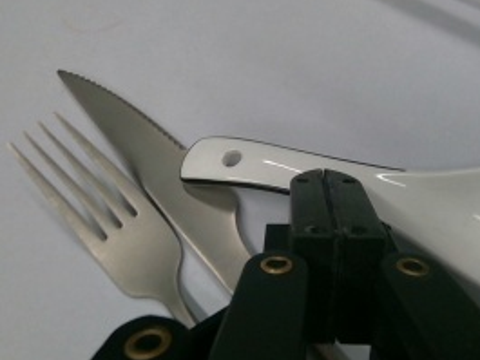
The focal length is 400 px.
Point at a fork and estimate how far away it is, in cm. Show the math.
Position in the image: (129, 239)
Edge pixels: (85, 247), (147, 197)
Span in pixels = √((147 - 85)² + (247 - 197)²) = 80 px
Real span ≈ 2.5 cm
Distance from the camera = focal length × real span / span in pixels = 400 × 2.5 / 80 = 12.5 cm
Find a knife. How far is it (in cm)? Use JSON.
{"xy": [198, 208], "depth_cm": 12.6}
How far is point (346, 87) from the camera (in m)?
0.139
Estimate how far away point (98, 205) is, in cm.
13.2
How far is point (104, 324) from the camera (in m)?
0.114
